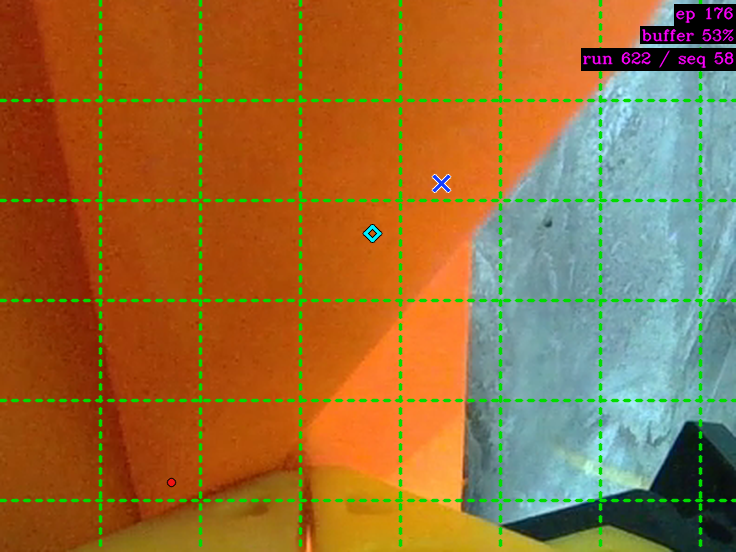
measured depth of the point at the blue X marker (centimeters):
8.2
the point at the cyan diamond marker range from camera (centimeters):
7.7
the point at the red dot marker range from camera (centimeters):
7.5
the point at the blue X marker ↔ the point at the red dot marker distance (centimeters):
4.3
